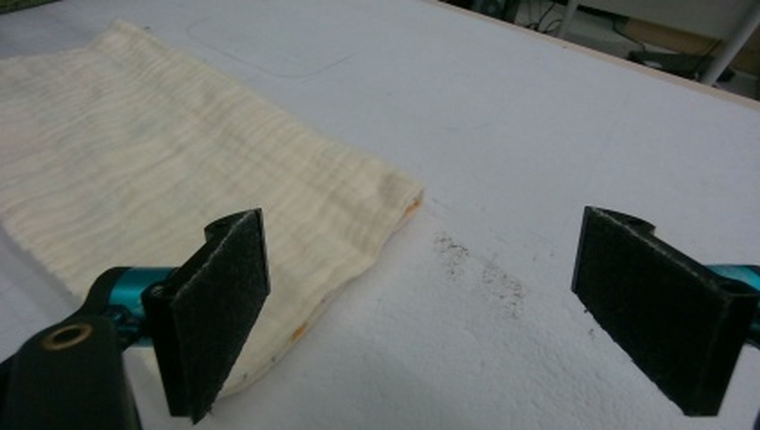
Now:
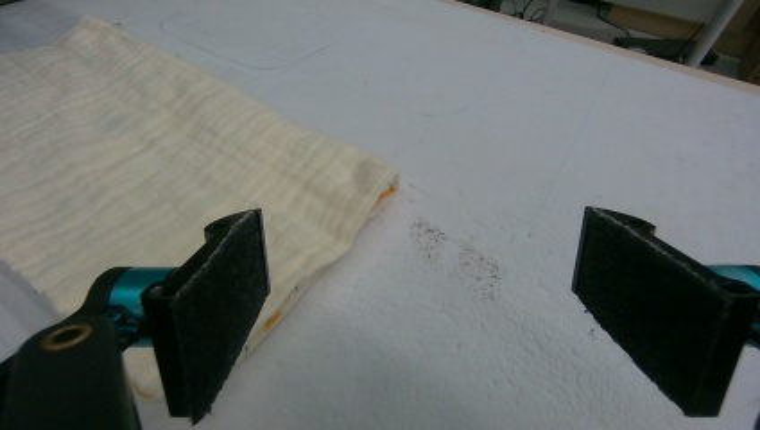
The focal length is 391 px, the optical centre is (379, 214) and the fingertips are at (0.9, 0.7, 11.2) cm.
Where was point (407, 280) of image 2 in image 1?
[431, 296]
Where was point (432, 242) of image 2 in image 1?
[456, 258]
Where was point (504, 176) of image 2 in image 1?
[527, 193]
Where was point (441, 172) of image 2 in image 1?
[465, 188]
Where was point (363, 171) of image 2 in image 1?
[389, 185]
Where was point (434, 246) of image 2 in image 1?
[457, 262]
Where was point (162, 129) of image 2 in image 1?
[190, 135]
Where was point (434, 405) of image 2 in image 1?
[458, 424]
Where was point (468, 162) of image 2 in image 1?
[491, 178]
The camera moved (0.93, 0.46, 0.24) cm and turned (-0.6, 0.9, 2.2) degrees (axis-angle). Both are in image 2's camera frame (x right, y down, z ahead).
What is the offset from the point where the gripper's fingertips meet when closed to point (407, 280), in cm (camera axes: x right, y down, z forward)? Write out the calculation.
In image 1: (431, 296)
Lens distortion: small
Without the rotation = (431, 296) rotated by (0.6, -0.9, -2.2) degrees = (428, 290)
Shift in x = 428 − 407 = 21 px
Pixels from centre = 428 − 379 = 49 px
Depth = (focal length × move right − pixels from centre × move ahead) ÷ shift = (391 × 0.93 − 49 × 0.24) ÷ 21 = (363.63 − 11.76) ÷ 21 = 351.87 ÷ 21 = 16.8 cm
Right of the camera = (x − centre x) × depth ÷ focal length = (407 − 379) × 16.8 ÷ 391 = 1.2 cm
Down from the camera = (y − centre y) × depth ÷ focal length = (280 − 214) × 16.8 ÷ 391 = 2.8 cm
From the fingertips = (right, down, depth) − fingertips = (1.2, 2.8, 16.8) − (0.9, 0.7, 11.2) = (0.3, 2.1, 5.6) cm
Would closing now pinch that exact spot? no
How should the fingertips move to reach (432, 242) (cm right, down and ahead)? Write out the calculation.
In image 1: (456, 258)
Lens distortion: small
Without the rotation = (456, 258) rotated by (0.6, -0.9, -2.2) degrees = (451, 251)
Shift in x = 451 − 432 = 19 px
Pixels from centre = 451 − 379 = 72 px
Depth = (focal length × move right − pixels from centre × move ahead) ÷ shift = (391 × 0.93 − 72 × 0.24) ÷ 19 = (363.63 − 17.28) ÷ 19 = 346.35 ÷ 19 = 18.2 cm
Right of the camera = (x − centre x) × depth ÷ focal length = (432 − 379) × 18.2 ÷ 391 = 2.5 cm
Down from the camera = (y − centre y) × depth ÷ focal length = (242 − 214) × 18.2 ÷ 391 = 1.3 cm
From the fingertips = (right, down, depth) − fingertips = (2.5, 1.3, 18.2) − (0.9, 0.7, 11.2) = (1.6, 0.6, 7.0) cm
Would closing now pinch that exact spot? no
